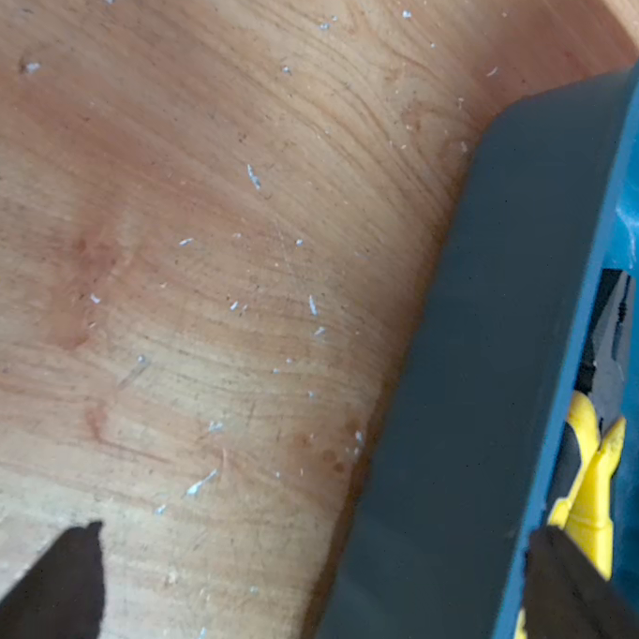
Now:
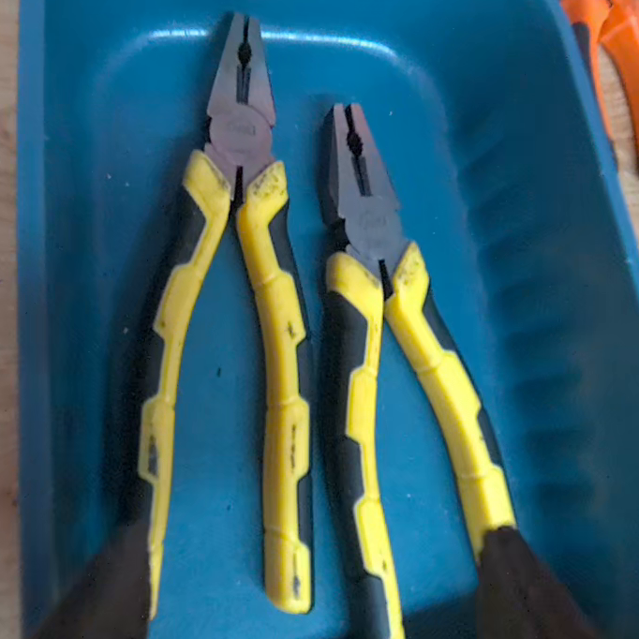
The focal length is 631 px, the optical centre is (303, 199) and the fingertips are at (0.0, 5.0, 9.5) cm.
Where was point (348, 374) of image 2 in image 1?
[557, 496]
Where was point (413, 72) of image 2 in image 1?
out of view
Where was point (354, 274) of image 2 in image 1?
[588, 419]
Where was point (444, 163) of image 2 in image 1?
out of view
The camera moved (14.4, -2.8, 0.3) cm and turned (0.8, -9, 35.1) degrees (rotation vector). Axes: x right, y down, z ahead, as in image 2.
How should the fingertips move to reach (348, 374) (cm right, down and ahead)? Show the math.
In image 1: (557, 496)
Lens distortion: small
With the camera's turn undone = (557, 496) rotated by (-0.8, 9, -35.1) degrees = (824, 283)
Disparity in x = 824 − 348 = 476 px
Pixels from centre = 824 − 303 = 521 px
Depth = (focal length × move right − pixels from centre × move ahead) ÷ disparity = (631 × 14.4 − 521 × 0.3) ÷ 476 = (9086.4 − 156.3) ÷ 476 = 8930.1 ÷ 476 = 18.8 cm
Right of the camera ≈ 1.3 cm
Down from the camera ≈ 4.9 cm
Offset = (right, down, depth) − fingertips = (1.3, 4.9, 18.8) − (0.0, 5.0, 9.5) = (1.3, -0.1, 9.3) cm
Would closing now pinch that exact spot? no
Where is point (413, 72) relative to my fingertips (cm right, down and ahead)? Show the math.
In image 1: out of view, so can't triangulate
Depth by eye ≈ 25.2 cm
Right of the camera ≈ 4.4 cm
Down from the camera ≈ -4.8 cm
Offset = (right, down, depth) − fingertips = (4.4, -4.8, 25.2) − (0.0, 5.0, 9.5) = (4.4, -9.8, 15.7) cm
Would closing now pinch that exact spot? no
